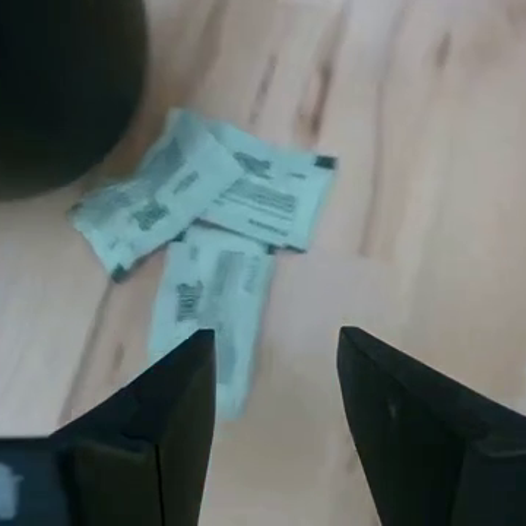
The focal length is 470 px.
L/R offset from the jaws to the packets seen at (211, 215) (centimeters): left 1.9
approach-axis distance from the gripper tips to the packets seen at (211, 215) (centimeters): 5.4
